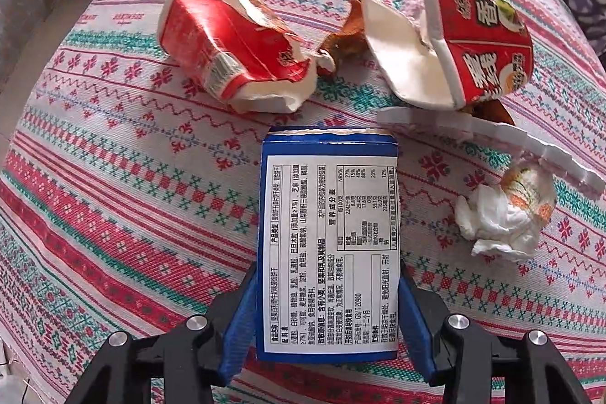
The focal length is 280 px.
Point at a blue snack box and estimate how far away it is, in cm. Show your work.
Position in the image: (329, 235)
Edges: (258, 244), (400, 247)
Size in the image = √((400 − 258)² + (247 − 244)²) = 142 px
Actual size ≈ 5.5 cm
Depth = focal length × actual size ÷ size in the image = 280 × 5.5 ÷ 142 = 10.8 cm
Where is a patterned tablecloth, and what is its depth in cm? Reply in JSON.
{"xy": [105, 217], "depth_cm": 12.3}
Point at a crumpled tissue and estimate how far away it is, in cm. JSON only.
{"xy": [503, 217], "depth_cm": 10.7}
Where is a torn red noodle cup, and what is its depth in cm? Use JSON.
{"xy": [475, 34], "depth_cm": 9.3}
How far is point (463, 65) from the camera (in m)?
0.091
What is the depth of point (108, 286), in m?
0.116
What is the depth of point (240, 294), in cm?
9.2
